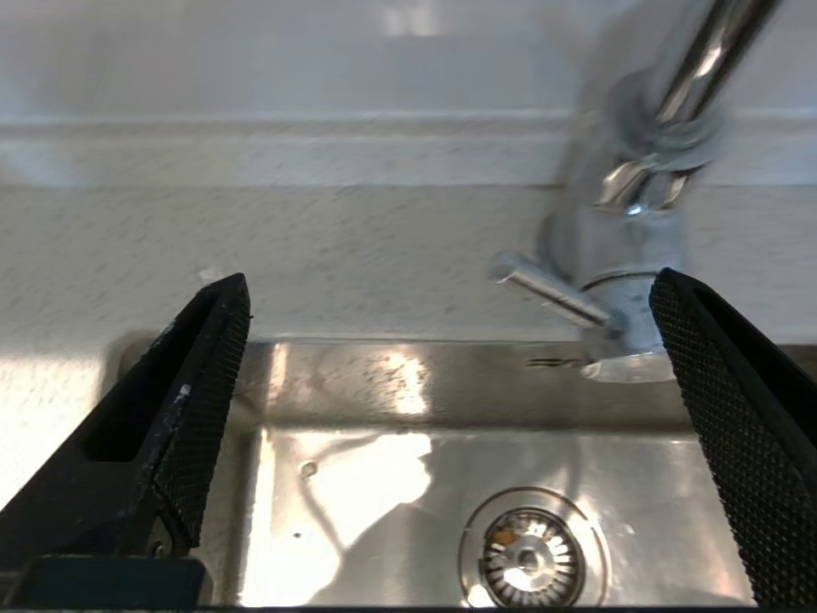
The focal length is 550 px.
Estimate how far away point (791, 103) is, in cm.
27.3
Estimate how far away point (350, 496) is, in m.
0.492
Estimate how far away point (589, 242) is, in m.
0.251
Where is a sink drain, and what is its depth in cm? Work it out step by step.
Location: (531, 558)
Edges: (460, 547), (602, 547)
Size in pixels = 602 − 460 = 142 px
True size ≈ 12.1 cm
Distance = focal length × true size ÷ size in pixels = 550 × 12.1 ÷ 142 = 46.9 cm
